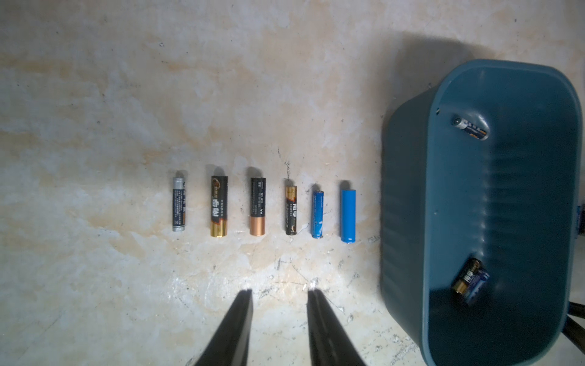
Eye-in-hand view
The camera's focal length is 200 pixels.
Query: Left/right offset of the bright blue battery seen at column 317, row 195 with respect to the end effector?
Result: Right by 3.0 centimetres
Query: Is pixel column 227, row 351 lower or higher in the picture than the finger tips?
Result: Lower
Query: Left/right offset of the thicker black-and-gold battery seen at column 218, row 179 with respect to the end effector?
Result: Left by 5.6 centimetres
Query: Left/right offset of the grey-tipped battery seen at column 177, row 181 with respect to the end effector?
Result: Left by 8.9 centimetres
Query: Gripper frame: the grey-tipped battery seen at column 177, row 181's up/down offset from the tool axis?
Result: Up by 1.4 centimetres
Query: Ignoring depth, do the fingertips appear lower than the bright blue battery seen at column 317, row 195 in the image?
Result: Yes
